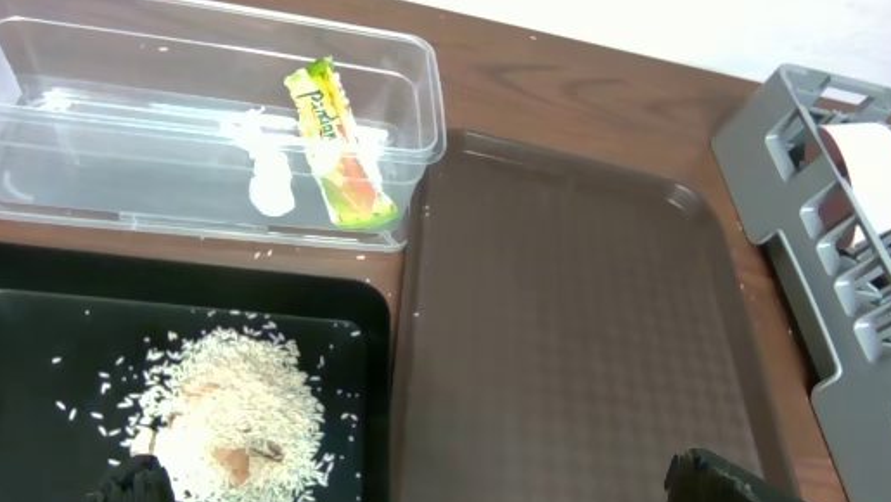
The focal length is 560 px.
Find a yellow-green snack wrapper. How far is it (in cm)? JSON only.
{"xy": [348, 177], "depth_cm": 38.4}
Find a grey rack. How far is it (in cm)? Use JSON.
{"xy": [886, 376], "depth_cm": 40.8}
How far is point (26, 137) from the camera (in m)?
0.339
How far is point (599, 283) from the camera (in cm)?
47.7
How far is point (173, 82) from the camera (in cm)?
45.2
